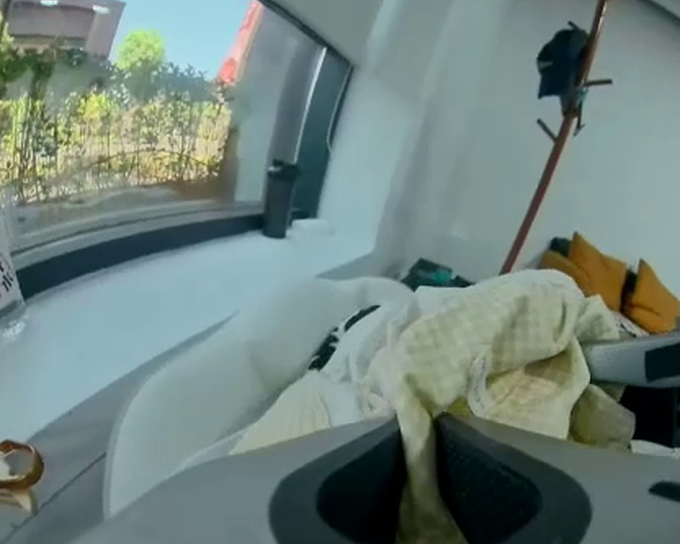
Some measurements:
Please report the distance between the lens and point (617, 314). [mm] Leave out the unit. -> 809
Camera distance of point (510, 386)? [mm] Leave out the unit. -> 94
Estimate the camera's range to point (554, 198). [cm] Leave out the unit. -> 116.9
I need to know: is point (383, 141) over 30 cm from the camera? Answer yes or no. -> Yes
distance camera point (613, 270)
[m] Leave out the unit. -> 0.902
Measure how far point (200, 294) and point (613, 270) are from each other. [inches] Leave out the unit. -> 74.5
